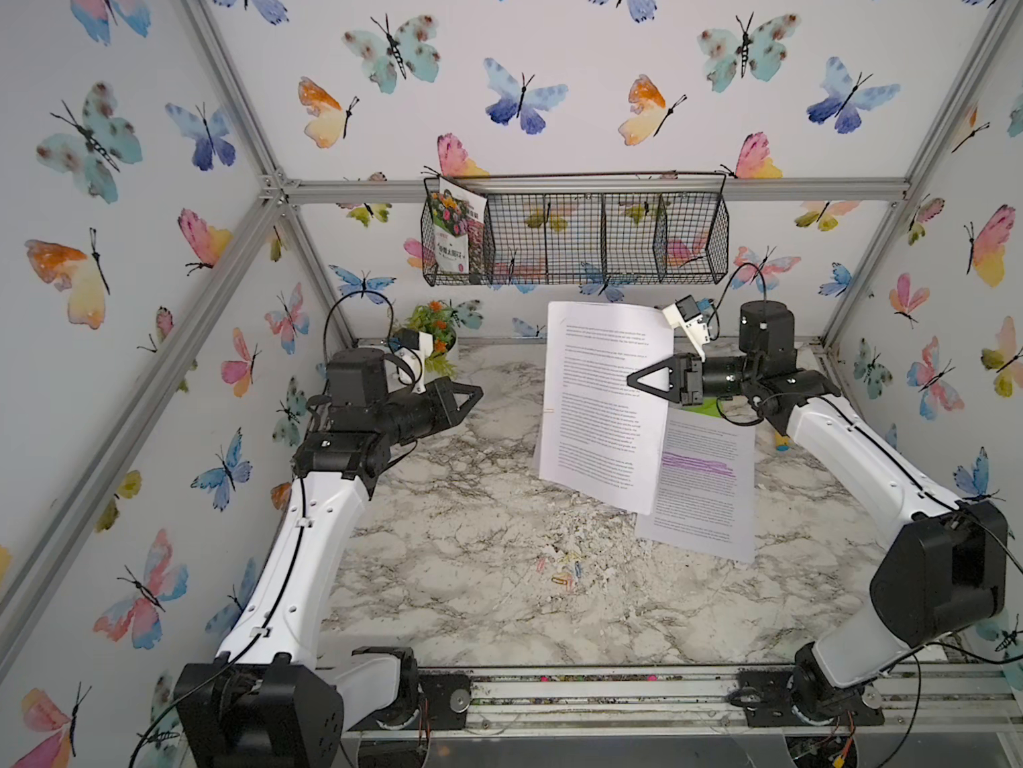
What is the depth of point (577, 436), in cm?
80.1
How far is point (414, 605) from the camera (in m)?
0.849
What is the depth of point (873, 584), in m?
0.501
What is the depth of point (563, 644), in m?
0.811
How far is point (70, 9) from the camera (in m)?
0.591
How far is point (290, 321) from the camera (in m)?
1.048
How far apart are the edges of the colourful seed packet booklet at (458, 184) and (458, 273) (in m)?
0.155
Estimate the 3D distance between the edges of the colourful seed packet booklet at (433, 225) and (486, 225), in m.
0.113
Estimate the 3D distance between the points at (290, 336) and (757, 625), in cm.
103.6
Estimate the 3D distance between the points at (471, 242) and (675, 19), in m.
0.470
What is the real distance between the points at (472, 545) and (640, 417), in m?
0.406
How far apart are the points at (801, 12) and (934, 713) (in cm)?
106.4
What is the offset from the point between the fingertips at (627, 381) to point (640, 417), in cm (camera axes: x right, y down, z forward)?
1.9, 5.1, 0.2
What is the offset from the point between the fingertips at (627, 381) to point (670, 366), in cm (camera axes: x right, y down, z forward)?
5.6, -2.1, -3.1
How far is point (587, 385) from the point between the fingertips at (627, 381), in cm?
7.6
